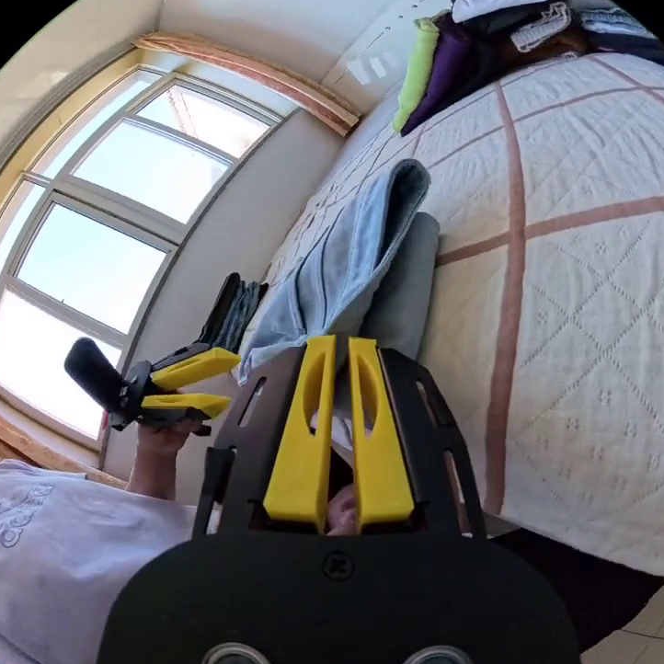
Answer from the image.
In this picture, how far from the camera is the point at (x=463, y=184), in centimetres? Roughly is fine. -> 22 centimeters
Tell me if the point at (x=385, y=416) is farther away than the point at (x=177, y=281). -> No
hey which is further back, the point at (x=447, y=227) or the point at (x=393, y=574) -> The point at (x=447, y=227)
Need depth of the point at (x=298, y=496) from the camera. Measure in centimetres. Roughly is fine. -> 6 centimeters
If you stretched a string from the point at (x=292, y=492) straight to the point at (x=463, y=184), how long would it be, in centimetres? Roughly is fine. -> 29 centimeters
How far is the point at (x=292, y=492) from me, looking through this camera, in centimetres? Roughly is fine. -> 6 centimeters
